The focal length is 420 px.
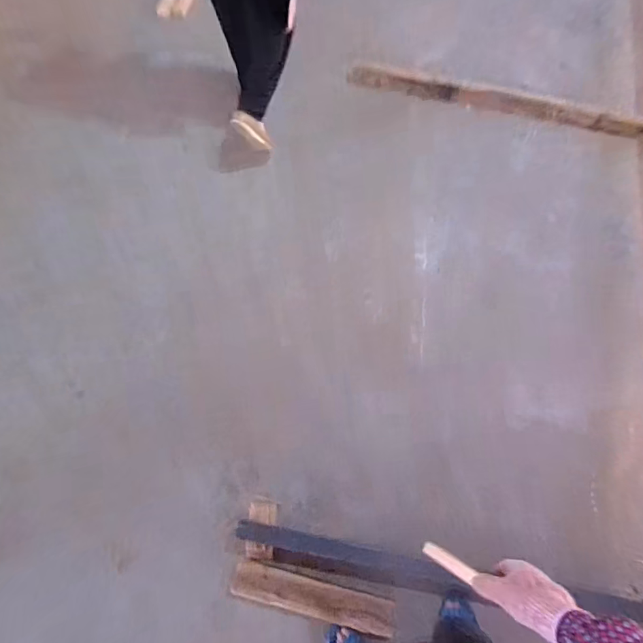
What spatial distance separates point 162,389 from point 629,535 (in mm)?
1388

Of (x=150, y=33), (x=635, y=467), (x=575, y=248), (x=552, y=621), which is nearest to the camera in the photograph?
(x=552, y=621)

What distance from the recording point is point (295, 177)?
4.880ft

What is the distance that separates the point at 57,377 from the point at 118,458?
0.963 feet

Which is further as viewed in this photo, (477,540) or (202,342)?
(202,342)

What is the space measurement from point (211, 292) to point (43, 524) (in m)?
0.777

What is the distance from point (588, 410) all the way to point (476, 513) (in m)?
0.476

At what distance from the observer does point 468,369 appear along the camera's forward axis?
1.319 m

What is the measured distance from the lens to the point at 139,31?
157.3cm

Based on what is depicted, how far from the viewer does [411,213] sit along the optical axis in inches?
59.94

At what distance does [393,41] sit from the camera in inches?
78.83

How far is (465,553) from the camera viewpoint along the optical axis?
3.646ft

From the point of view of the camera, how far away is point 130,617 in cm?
108.0

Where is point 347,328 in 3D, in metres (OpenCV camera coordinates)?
(0.085, 0.022, 1.368)

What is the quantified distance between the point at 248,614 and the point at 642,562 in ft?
3.399

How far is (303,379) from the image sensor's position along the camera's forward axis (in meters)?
1.330

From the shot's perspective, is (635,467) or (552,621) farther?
(635,467)

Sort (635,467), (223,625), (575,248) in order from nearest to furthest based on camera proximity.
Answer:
(223,625) < (635,467) < (575,248)

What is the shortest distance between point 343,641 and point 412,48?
2.322 meters

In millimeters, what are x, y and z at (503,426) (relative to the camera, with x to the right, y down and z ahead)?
(554, 318, 1257)

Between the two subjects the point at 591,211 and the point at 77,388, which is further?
the point at 591,211

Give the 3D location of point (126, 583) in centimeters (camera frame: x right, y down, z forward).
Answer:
(-50.4, 67.8, 110.2)

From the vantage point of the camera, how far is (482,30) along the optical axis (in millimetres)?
1986
